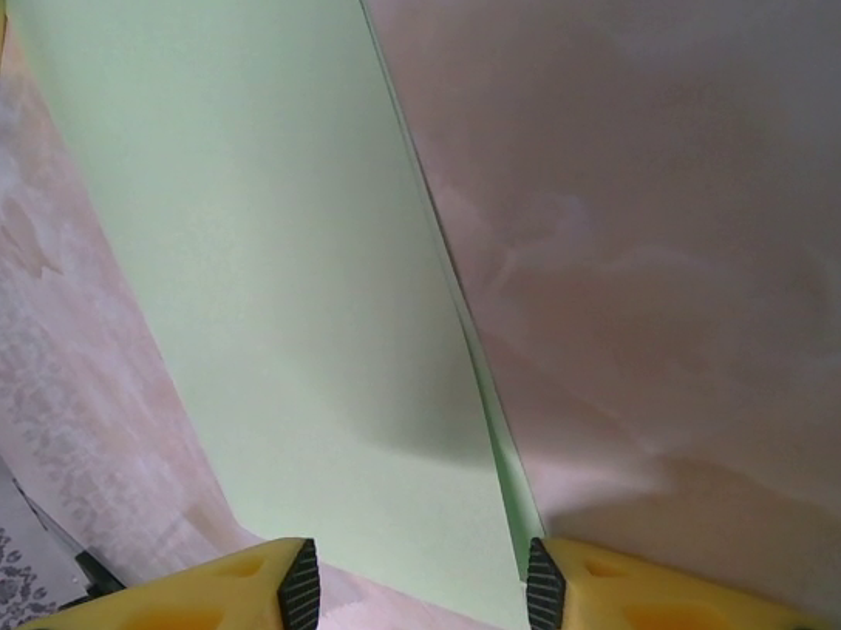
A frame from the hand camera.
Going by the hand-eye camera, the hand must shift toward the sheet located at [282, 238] up.
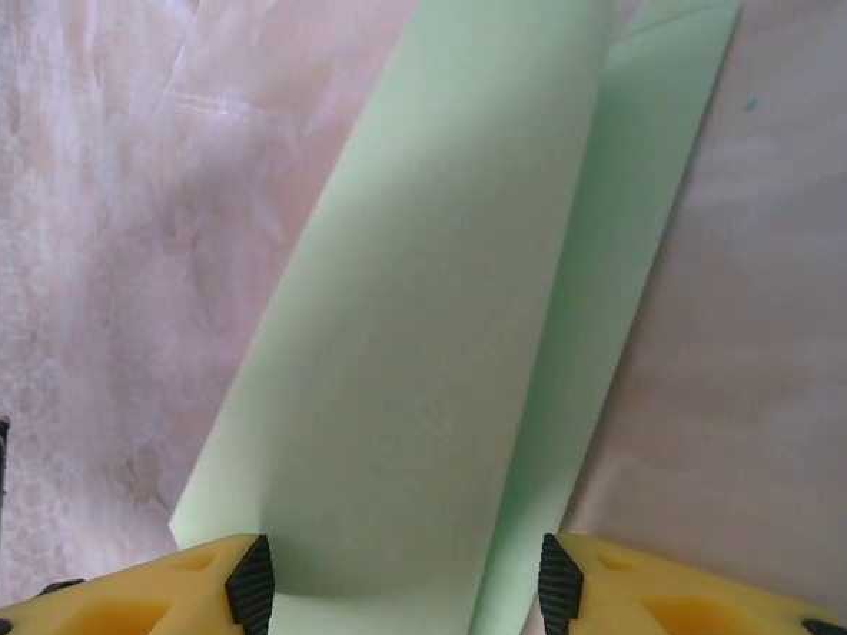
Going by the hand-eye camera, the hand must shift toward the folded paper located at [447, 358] up.
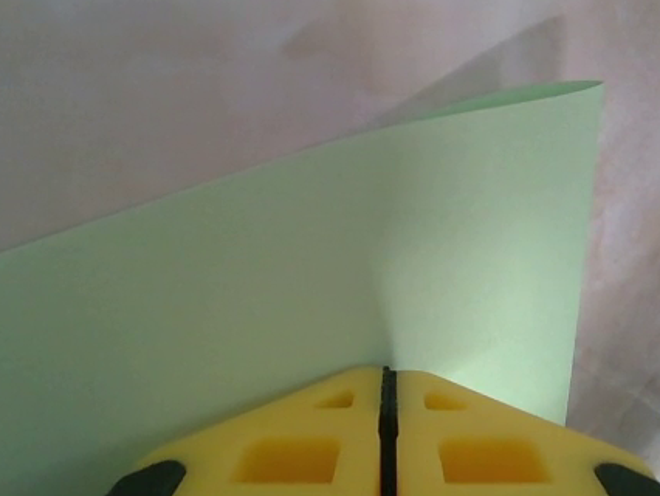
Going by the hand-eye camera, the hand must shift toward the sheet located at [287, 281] up.
